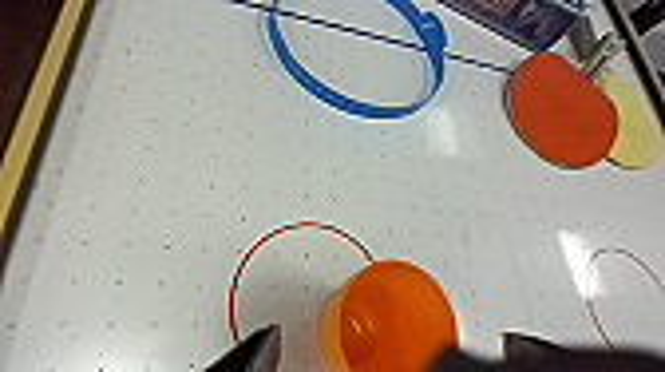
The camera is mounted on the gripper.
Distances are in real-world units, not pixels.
Point 172,140 and point 100,108 sit about 59mm from each other.
From the lens, point 45,140 is about 261mm away.
Out of point 583,172 and point 100,108, closest to the camera is point 100,108.
